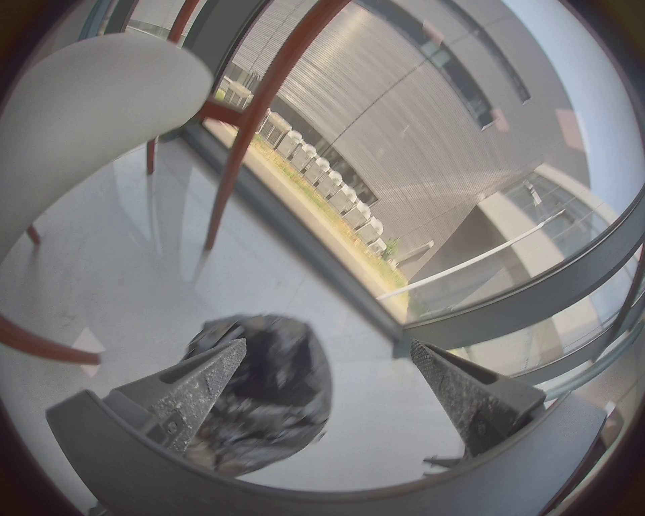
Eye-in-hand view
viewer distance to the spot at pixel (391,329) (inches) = 32.9
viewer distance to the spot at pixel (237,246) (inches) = 20.8
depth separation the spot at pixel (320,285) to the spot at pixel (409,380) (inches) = 6.1
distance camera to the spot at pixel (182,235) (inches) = 16.4
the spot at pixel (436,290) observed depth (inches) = 27.4
